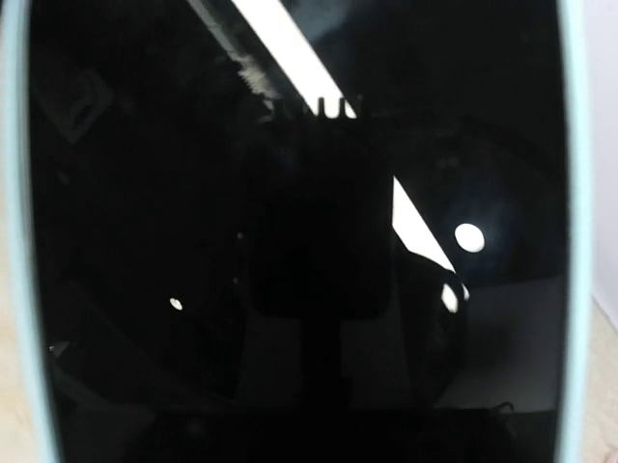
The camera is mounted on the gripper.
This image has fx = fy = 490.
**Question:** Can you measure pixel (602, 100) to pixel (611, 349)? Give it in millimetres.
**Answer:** Around 275 millimetres.

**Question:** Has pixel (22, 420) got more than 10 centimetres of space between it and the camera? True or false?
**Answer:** True.

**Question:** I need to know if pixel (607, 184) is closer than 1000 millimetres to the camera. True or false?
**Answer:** True.

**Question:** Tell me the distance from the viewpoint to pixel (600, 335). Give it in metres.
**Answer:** Around 0.491 metres.

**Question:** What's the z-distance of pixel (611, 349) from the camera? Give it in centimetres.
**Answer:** Around 48.9 centimetres.

